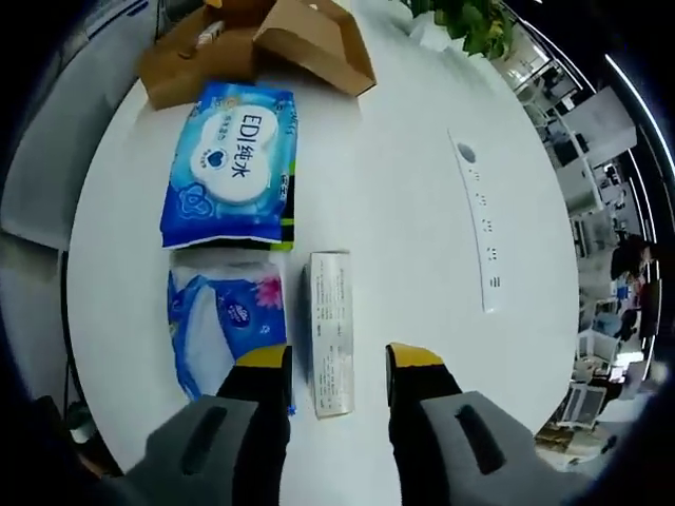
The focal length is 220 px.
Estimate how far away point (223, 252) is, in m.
0.18
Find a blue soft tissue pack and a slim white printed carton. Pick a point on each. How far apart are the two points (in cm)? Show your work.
Blue soft tissue pack: pixel (224, 322), depth ~ 12.2 cm
Slim white printed carton: pixel (329, 332), depth ~ 13.5 cm
Gap in the image plane ~ 6.7 cm
Depth gap = 13.5 - 12.2 = 1.3 cm
Straight-line distance = sqrt(gap in the image plane**2 + depth gap**2) = sqrt(6.7**2 + 1.3**2) = 6.8 cm
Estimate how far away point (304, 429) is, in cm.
16.6
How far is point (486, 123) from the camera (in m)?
0.36
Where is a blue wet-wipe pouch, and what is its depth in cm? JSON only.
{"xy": [234, 158], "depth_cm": 16.0}
